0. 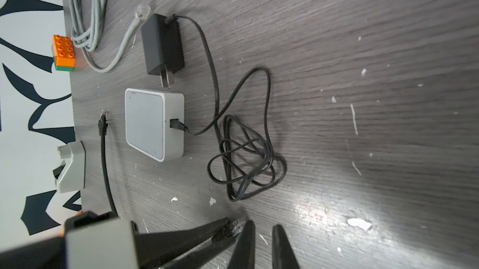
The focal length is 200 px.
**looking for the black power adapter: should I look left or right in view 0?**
left

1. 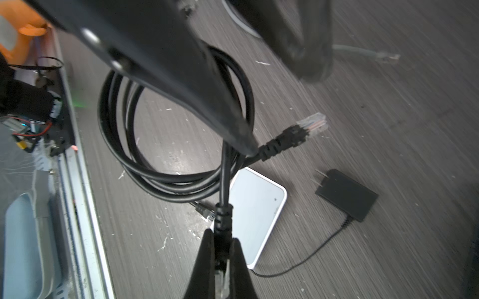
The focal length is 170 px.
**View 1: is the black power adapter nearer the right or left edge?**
right

